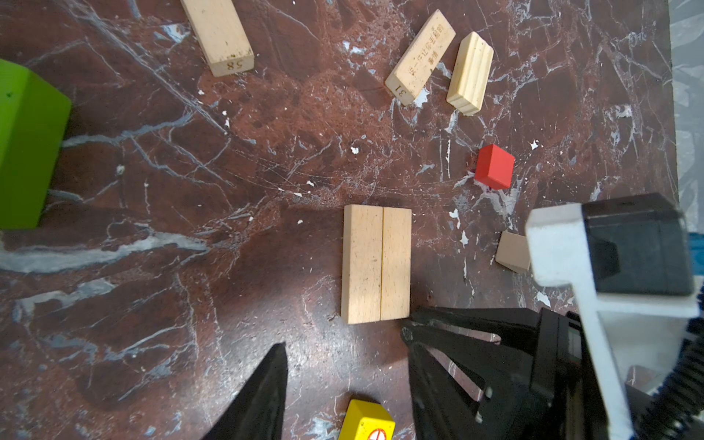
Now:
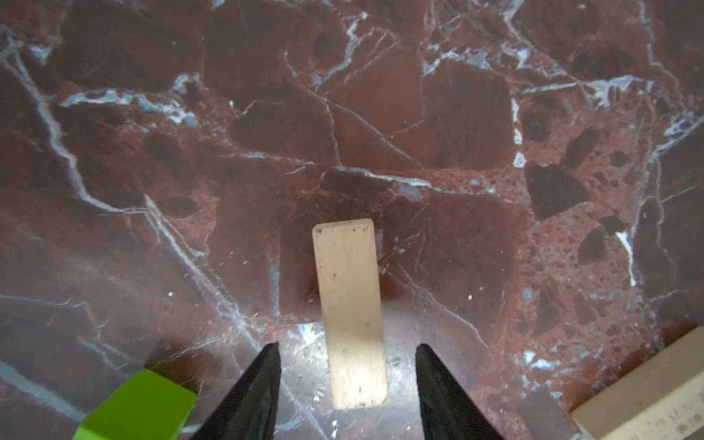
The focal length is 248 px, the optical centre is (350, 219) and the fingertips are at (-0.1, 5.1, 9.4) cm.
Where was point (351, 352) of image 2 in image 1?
[211, 14]
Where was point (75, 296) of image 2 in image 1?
out of view
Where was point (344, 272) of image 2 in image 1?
out of view
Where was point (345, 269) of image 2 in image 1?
out of view
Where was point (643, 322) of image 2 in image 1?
[399, 19]
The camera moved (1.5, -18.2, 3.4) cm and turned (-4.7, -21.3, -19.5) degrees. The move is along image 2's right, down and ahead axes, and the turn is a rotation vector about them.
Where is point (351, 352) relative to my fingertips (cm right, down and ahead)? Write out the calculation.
Same point in image 1: (211, 14)
Lens distortion: small
With the camera's turn undone = (211, 14) rotated by (4.7, 21.3, 19.5) degrees = (383, -24)
Disparity in y = -24 - 352 = -376 px
Pixels from centre = -24 - 219 = -243 px
Depth = (focal length · move down - pixels from centre · move ahead) / disparity = (248 · (-18.2) - (-243) · 3.4) / (-376) = (-4513.6 - (-826.2)) / (-376) = -3687.4 / (-376) = 9.8 cm
Right of the camera ≈ 0.1 cm
Down from the camera ≈ 4.9 cm
Offset = (right, down, depth) - fingertips = (0.1, 4.9, 9.8) - (-0.1, 5.1, 9.4) = (0.2, -0.2, 0.4) cm
Would closing now pinch that exact spot? yes
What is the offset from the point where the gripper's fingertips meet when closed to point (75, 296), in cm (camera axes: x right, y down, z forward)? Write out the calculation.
Same point in image 1: out of view, so can't triangulate
Estimated depth ≈ 11.3 cm
Right of the camera ≈ -12.6 cm
Down from the camera ≈ 3.3 cm
Offset = (right, down, depth) - fingertips = (-12.6, 3.3, 11.3) - (-0.1, 5.1, 9.4) = (-12.5, -1.8, 1.9) cm
Would closing now pinch that exact spot? no
